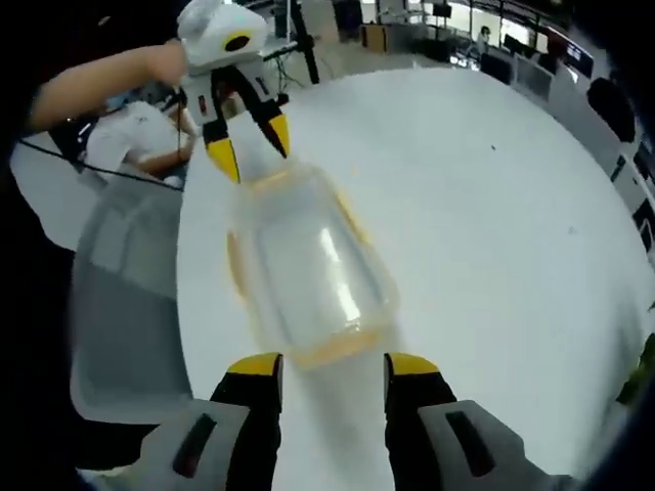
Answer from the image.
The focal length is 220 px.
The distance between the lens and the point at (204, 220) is 31.8 cm.
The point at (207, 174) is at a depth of 38.4 cm.
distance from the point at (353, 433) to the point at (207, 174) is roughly 49.7 cm
